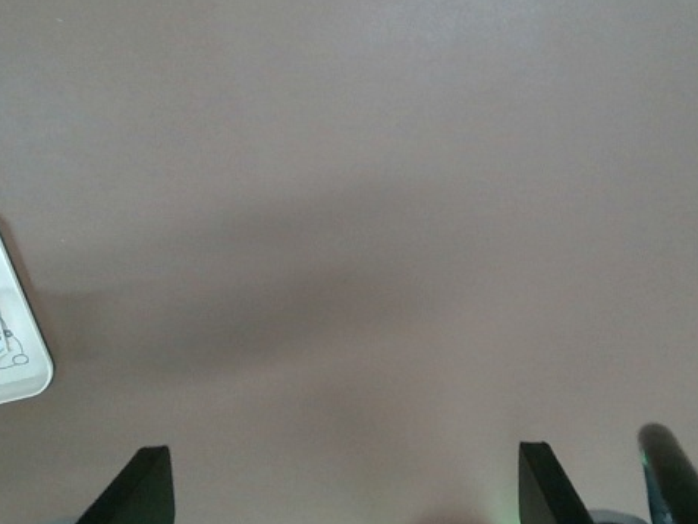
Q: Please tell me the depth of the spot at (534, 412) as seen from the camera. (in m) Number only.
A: 0.663
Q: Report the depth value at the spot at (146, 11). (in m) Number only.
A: 0.569
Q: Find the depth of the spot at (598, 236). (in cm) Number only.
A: 60.0
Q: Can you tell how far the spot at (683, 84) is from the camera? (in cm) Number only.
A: 55.0
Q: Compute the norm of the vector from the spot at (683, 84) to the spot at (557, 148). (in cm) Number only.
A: 13.6
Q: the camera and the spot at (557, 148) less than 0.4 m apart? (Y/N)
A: N.
